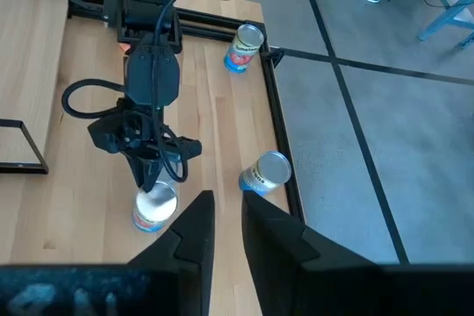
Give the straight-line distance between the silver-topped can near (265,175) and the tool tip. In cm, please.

44.0 cm

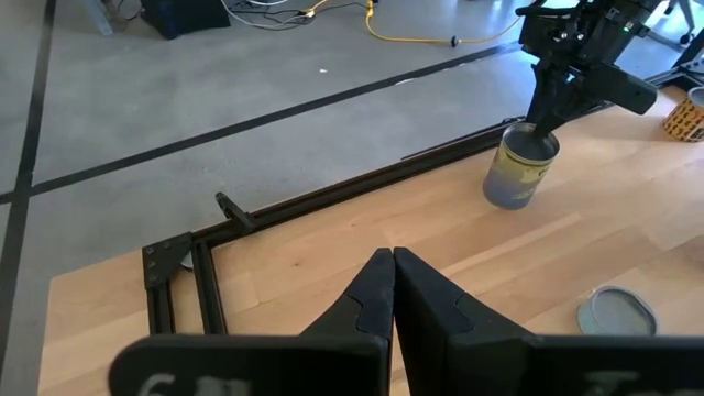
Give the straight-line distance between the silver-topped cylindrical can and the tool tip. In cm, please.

38.4 cm

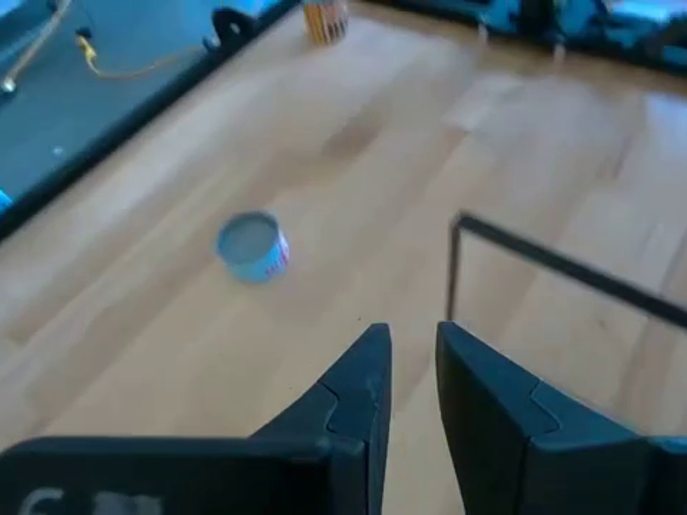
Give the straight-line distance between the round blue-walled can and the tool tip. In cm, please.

35.9 cm

